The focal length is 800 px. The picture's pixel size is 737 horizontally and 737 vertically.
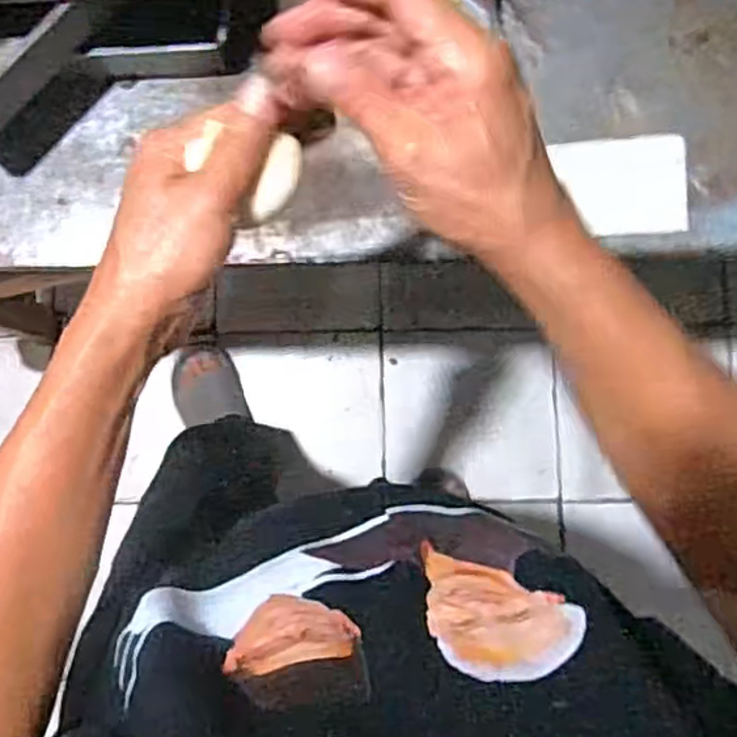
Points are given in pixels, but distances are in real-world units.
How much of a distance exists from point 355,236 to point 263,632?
437 mm

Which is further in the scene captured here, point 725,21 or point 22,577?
point 725,21

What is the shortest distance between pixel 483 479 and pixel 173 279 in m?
1.050

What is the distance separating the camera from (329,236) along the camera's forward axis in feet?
2.306

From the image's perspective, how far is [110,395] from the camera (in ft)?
1.177

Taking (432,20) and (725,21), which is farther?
(725,21)

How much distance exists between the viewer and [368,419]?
1.413 metres

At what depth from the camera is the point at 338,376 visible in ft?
4.629

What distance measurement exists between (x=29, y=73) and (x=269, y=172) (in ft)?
1.357

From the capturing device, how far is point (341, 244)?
0.705m

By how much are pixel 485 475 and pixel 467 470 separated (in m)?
0.039

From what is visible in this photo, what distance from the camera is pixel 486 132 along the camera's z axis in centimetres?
32.7

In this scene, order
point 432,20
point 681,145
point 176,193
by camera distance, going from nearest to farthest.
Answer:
point 432,20 → point 176,193 → point 681,145

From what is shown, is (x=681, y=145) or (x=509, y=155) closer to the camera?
(x=509, y=155)

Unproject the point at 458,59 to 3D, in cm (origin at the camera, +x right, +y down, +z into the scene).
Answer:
(3.6, -12.6, 32.2)

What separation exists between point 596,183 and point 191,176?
481 millimetres

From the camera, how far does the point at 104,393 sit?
356 mm

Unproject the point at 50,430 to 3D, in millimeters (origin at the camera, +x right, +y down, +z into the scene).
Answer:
(-143, 27, 348)

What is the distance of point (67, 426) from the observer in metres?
0.350

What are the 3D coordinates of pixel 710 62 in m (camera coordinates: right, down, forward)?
(0.297, -0.272, 0.718)

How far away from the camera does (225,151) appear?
356mm

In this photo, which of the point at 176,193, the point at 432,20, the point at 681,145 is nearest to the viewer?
the point at 432,20

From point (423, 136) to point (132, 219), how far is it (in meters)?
0.138
